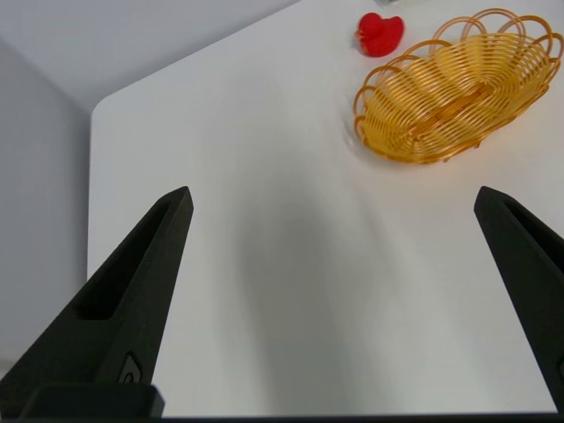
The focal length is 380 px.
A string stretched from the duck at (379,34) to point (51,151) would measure 0.41 m.
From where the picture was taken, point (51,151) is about 0.48 m away.
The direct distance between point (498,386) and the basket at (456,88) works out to 0.25 m.
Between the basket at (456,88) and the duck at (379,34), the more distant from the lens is the duck.
